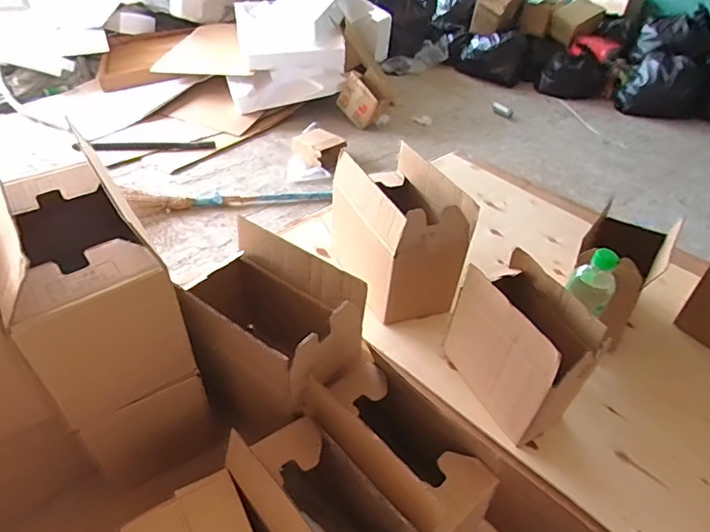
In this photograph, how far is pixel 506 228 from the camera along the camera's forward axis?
3.763ft

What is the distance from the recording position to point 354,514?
0.574 m

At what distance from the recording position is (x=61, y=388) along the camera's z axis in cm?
46.9

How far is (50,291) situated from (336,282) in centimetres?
30.4

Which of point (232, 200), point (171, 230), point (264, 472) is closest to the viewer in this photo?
point (264, 472)

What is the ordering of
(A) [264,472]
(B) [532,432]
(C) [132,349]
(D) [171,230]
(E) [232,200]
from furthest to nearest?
(E) [232,200] → (D) [171,230] → (B) [532,432] → (C) [132,349] → (A) [264,472]

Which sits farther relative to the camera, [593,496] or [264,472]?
[593,496]

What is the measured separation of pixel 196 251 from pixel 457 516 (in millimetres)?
2021

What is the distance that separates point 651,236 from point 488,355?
1.501 feet

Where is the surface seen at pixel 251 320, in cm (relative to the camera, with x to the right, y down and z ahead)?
(-17.1, 9.1, 80.4)

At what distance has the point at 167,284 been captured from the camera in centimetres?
46.0

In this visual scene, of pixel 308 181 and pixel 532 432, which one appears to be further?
pixel 308 181

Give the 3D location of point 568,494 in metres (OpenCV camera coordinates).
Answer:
(0.278, 0.297, 0.633)

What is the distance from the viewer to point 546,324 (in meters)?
0.740

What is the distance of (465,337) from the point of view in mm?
732

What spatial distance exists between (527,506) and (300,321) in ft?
1.360

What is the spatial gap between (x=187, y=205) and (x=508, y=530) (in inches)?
89.32

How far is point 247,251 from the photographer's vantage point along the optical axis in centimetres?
67.8

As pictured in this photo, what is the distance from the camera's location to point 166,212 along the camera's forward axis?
2.476m

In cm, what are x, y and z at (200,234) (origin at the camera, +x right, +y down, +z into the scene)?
(-76.6, -15.5, 241.3)

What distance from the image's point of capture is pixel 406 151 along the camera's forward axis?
0.873 m

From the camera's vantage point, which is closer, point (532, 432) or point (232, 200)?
point (532, 432)

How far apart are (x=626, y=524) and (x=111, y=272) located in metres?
0.657
